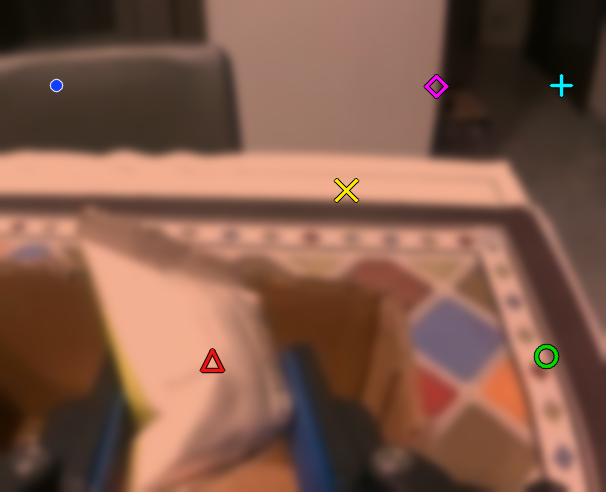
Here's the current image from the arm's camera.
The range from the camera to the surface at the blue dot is 23 in.
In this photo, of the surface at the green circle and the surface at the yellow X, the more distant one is the surface at the yellow X.
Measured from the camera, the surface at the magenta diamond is 52 in away.
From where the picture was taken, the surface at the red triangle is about 4 in away.
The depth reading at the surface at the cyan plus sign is 105 in.
